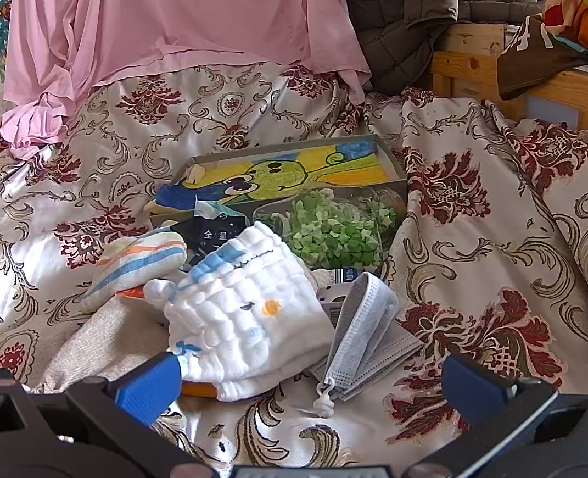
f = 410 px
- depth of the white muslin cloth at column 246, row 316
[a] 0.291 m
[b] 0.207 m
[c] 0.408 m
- a
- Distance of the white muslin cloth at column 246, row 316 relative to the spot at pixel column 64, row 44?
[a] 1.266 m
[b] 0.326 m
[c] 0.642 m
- a
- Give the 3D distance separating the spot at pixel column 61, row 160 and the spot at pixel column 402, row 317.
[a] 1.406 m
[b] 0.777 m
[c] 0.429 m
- b
